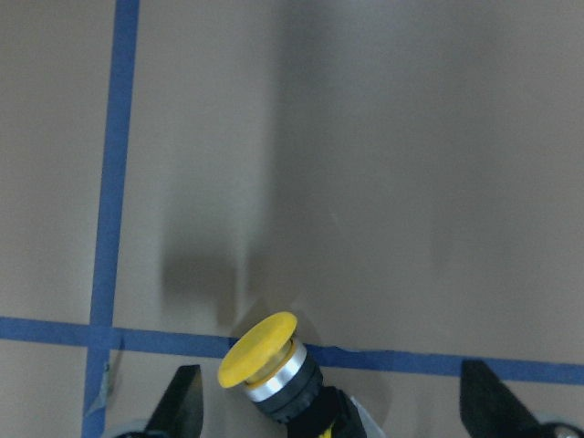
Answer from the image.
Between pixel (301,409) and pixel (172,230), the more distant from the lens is pixel (172,230).
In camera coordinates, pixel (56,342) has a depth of 7 in.
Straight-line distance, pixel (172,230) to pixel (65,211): 2 in.
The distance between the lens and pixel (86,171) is 7 in.
